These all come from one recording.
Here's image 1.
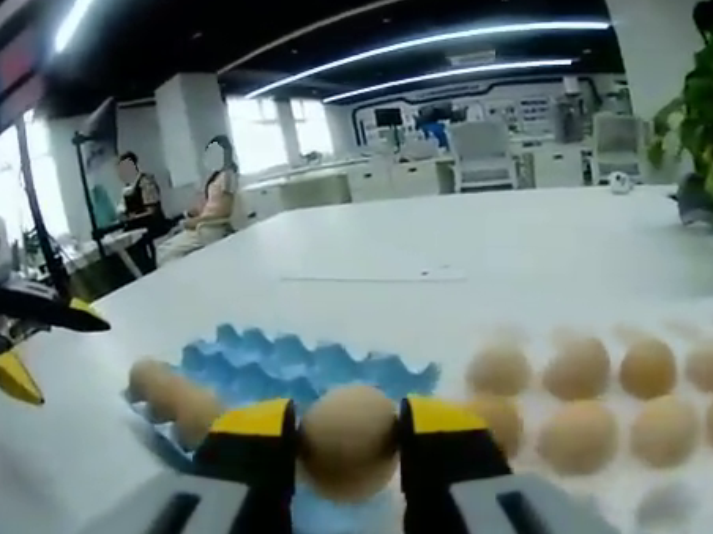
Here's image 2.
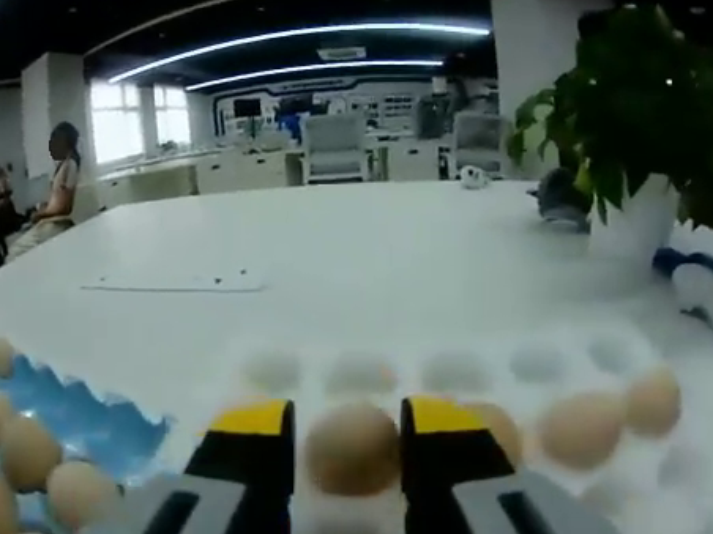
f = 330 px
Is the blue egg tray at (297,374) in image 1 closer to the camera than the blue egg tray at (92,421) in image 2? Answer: no
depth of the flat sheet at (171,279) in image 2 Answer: roughly 1.2 feet
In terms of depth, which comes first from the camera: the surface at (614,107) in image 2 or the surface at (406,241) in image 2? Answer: the surface at (614,107) in image 2
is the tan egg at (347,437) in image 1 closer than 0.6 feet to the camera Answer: yes
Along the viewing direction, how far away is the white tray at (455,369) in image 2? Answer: roughly 0.7 feet
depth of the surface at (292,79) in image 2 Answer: roughly 16.9 feet
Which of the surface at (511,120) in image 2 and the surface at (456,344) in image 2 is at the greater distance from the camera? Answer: the surface at (511,120) in image 2
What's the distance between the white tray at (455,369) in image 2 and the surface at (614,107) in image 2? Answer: roughly 1.0 feet
